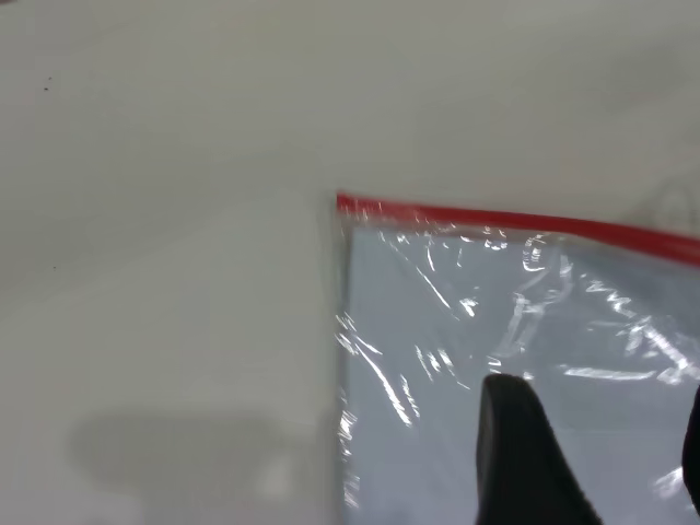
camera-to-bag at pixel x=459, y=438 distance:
363 mm
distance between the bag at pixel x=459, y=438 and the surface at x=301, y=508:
91 mm
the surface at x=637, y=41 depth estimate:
437 mm
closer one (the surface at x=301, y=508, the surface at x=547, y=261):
The surface at x=301, y=508
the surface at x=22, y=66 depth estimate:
371 mm
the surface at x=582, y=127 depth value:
415 mm
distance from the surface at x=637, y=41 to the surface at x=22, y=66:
372 mm
